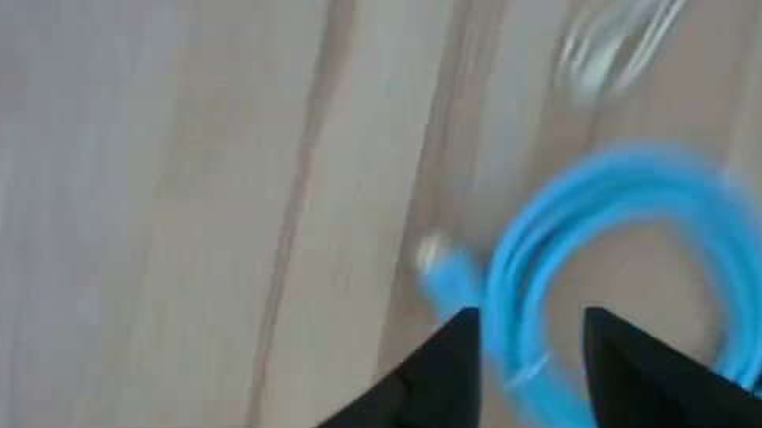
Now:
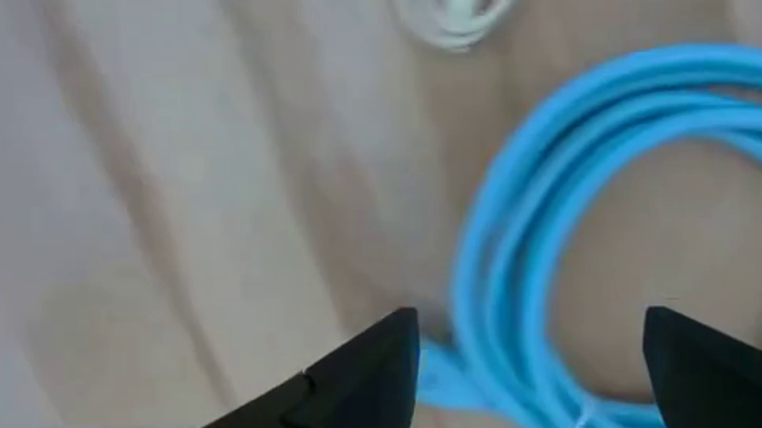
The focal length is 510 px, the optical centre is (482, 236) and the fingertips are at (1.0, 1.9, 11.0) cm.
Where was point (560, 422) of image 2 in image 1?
[522, 361]
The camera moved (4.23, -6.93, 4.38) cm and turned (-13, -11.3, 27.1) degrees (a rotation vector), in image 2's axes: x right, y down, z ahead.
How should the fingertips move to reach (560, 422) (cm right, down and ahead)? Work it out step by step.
In image 1: (522, 361)
Lens distortion: small
With the camera's turn undone = (522, 361) rotated by (13, 11.3, -27.1) degrees = (648, 193)
Disparity in y = 193 - 422 = -229 px
Pixels from centre = 193 - 236 = -43 px
Depth = (focal length × move down - pixels from centre × move ahead) / disparity = (510 × (-6.93) - (-43) × 4.38) / (-229) = (-3534.3 - (-188.34)) / (-229) = -3345.96 / (-229) = 14.6 cm
Right of the camera = (x - centre x) × depth / focal length = (560 - 482) × 14.6 / 510 = 2.2 cm
Down from the camera = (y - centre y) × depth / focal length = (422 - 236) × 14.6 / 510 = 5.3 cm
Offset = (right, down, depth) - fingertips = (2.2, 5.3, 14.6) - (1.0, 1.9, 11.0) = (1.2, 3.4, 3.6) cm
Between the fingers? no
